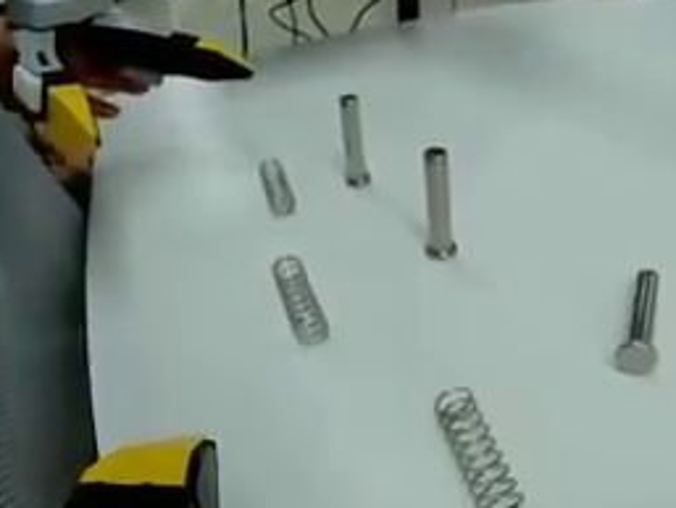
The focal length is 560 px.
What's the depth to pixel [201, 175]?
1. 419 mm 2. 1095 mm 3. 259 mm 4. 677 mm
1
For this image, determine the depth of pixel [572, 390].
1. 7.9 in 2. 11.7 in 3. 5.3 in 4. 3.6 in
1
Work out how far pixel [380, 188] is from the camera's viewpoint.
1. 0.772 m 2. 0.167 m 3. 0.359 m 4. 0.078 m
3
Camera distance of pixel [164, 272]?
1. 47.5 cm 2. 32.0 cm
2
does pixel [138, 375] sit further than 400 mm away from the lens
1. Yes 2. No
2
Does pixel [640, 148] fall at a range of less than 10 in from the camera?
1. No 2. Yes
1
